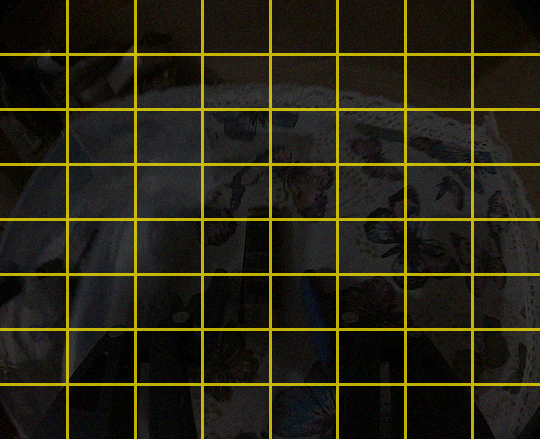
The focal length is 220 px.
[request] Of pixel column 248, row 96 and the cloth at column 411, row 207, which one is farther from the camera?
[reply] pixel column 248, row 96
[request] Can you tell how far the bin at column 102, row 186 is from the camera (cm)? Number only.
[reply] 18.4
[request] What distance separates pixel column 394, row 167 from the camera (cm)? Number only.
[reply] 16.4
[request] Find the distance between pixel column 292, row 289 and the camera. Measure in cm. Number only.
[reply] 12.1
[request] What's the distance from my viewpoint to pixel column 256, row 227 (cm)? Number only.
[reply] 13.8
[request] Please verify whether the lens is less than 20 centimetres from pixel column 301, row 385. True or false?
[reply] True
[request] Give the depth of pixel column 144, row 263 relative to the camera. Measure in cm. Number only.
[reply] 10.2
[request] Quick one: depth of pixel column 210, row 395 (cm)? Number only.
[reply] 9.0
